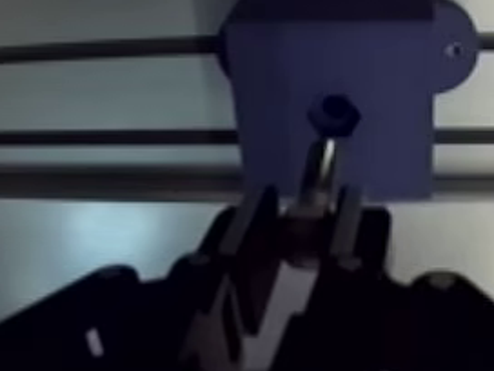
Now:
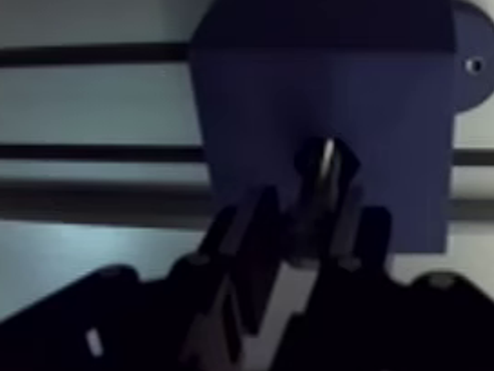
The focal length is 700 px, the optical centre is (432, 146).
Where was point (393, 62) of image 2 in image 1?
[385, 31]
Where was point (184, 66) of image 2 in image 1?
[214, 57]
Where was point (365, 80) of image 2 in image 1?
[364, 47]
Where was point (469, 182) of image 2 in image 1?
[449, 159]
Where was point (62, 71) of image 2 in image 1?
[105, 63]
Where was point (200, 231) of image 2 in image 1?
[221, 205]
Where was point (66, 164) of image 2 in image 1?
[103, 148]
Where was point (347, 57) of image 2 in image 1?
[350, 28]
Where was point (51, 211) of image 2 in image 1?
[87, 191]
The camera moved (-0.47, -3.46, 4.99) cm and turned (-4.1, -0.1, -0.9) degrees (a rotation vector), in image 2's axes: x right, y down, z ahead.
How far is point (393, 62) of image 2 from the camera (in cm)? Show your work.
Match in image 1: (385, 31)
Lens distortion: small
Without the rotation = (385, 31) rotated by (4.1, 0.1, 0.9) degrees = (388, -22)
Disparity in y = -22 - 62 = -84 px
Pixels from centre = -22 - 146 = -168 px
Depth = (focal length * move down - pixels from centre * move ahead) / disparity = (700 * (-3.46) - (-168) * 4.99) / (-84) = (-2422 - (-838.32)) / (-84) = -1583.68 / (-84) = 18.9 cm
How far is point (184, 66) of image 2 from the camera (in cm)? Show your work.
Match in image 1: (214, 57)
Lens distortion: too large to triangulate
Estimated depth ~ 26.3 cm
